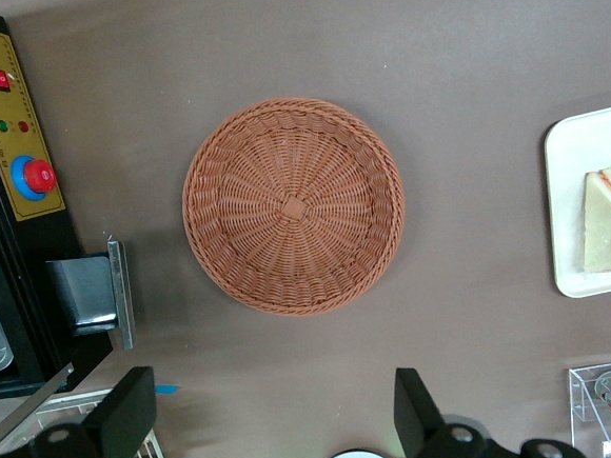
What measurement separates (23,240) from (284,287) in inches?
13.31

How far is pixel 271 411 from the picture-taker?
0.686 metres

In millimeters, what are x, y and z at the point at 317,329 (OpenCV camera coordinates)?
(19, 159, 643)

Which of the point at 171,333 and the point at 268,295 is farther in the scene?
the point at 171,333

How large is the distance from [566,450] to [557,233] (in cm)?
57.8

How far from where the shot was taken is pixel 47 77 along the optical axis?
563mm

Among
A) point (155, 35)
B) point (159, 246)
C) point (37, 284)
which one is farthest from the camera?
point (159, 246)

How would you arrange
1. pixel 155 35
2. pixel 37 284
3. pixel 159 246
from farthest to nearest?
pixel 159 246 → pixel 155 35 → pixel 37 284

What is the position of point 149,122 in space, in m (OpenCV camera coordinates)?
(-0.218, -0.148, 0.573)

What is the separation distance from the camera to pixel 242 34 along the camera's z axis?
54.1cm

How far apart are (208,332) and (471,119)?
504 millimetres

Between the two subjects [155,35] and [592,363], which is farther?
[592,363]

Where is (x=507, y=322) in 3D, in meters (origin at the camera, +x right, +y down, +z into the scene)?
(0.314, 0.146, 0.627)

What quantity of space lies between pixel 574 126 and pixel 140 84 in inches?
23.20

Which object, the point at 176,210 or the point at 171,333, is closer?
the point at 176,210

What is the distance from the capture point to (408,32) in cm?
53.2

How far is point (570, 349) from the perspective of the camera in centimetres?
63.3

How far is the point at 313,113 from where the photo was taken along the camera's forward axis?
1.658 ft

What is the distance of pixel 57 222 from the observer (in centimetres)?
57.1

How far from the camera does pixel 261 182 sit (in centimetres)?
57.2

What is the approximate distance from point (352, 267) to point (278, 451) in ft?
1.237

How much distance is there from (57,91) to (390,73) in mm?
454

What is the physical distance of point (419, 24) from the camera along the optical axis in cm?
52.9
